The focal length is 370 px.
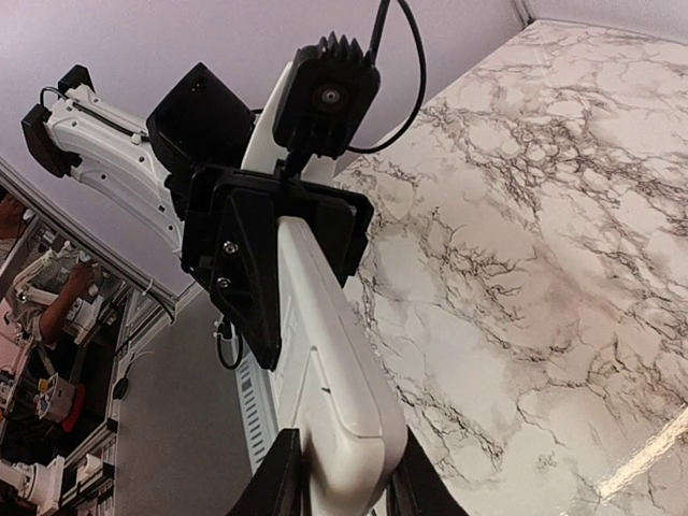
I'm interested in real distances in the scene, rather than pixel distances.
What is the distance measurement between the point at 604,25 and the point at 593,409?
642mm

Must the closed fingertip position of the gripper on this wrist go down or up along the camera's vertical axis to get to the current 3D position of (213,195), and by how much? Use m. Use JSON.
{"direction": "up", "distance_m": 0.080}

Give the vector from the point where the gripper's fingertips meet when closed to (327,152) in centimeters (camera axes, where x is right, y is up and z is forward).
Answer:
(-0.6, 9.8, 7.0)

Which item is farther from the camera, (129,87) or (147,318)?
(147,318)

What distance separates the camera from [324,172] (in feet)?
0.648

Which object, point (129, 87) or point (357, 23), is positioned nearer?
point (129, 87)

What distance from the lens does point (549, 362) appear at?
10.32 inches

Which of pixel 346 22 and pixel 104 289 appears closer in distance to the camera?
pixel 346 22

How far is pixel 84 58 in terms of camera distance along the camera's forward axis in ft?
1.547

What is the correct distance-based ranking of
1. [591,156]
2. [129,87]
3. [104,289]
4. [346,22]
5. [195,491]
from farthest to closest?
[104,289] > [346,22] > [129,87] > [195,491] > [591,156]

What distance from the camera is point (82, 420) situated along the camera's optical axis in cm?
174.6

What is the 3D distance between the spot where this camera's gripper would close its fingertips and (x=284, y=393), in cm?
3.1

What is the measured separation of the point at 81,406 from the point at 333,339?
245.3 centimetres

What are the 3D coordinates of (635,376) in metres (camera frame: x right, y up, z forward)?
(0.228, -0.092, 0.207)

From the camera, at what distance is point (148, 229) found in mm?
678

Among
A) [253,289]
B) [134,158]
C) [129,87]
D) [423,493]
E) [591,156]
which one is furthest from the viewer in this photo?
[129,87]

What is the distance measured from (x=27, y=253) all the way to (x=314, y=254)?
3.473 ft

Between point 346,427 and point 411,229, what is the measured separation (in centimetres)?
40.9

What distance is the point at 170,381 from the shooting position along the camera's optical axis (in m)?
0.601

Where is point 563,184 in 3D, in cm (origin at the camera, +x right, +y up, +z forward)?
(25.1, 7.8, 35.1)

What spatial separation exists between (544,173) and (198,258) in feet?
1.242

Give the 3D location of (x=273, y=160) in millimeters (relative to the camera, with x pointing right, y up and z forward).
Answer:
(-33, 50, 190)

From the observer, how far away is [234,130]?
229 mm

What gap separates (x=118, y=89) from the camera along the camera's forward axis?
0.523 metres

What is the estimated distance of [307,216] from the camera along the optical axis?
7.16 inches

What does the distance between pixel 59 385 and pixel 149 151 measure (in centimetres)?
228.6

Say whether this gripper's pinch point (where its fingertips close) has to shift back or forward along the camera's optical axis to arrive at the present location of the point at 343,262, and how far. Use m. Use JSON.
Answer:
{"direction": "forward", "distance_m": 0.086}
